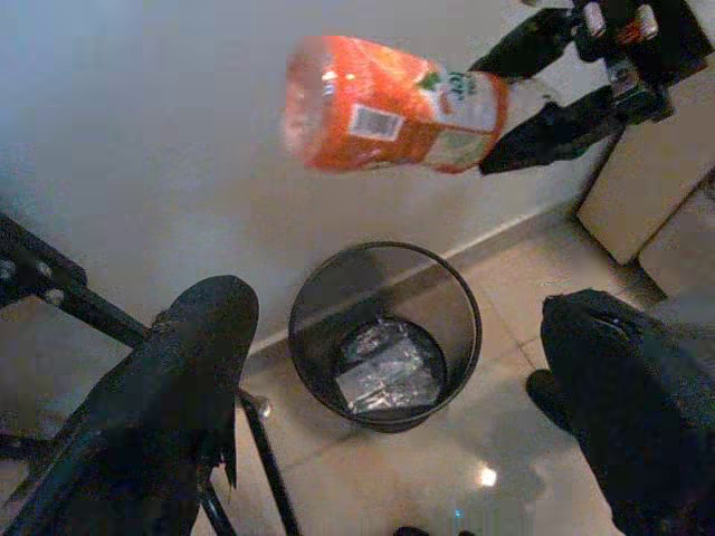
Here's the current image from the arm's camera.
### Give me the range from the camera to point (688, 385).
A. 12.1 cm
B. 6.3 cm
B

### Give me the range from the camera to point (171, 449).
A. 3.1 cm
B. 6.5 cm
B

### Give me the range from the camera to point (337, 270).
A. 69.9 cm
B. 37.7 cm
A

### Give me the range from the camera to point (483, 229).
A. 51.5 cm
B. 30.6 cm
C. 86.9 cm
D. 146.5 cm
C

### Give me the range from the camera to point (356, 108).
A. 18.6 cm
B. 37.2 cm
A

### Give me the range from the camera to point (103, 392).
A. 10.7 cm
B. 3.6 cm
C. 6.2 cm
C

